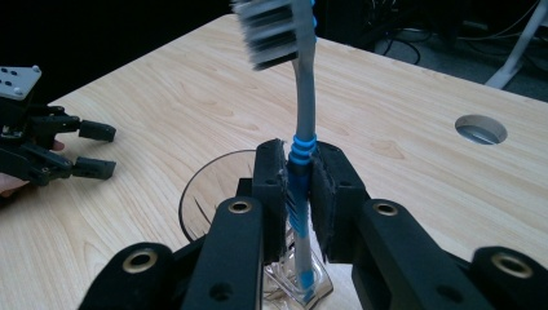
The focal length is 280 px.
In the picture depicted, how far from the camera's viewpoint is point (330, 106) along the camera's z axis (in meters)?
0.371

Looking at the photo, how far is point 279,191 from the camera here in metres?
0.078

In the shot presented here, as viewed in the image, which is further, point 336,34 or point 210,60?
point 336,34

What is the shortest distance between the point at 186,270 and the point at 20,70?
33.3 cm

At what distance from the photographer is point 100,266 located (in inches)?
10.21

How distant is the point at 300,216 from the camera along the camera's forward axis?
10.5 cm

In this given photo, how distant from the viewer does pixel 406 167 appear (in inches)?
11.48

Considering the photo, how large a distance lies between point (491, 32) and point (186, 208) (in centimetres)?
205.8

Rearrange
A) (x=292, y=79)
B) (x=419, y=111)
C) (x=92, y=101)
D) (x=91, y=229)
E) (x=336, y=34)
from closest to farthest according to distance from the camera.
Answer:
(x=91, y=229)
(x=419, y=111)
(x=292, y=79)
(x=92, y=101)
(x=336, y=34)

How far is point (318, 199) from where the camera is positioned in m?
0.089

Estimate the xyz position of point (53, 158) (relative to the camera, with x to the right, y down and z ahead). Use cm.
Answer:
(-22.8, 0.4, 28.8)

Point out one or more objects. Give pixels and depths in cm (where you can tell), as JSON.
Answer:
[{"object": "clear glass mug", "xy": [208, 187]}, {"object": "grey toothbrush", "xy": [304, 97], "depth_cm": 8.6}]

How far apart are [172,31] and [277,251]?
2.755ft

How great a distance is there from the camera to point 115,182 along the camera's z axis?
330mm

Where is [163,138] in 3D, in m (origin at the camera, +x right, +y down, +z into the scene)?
(-0.146, -0.021, 0.373)

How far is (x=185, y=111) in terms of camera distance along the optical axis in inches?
15.99

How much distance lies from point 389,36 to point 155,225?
1.854 m
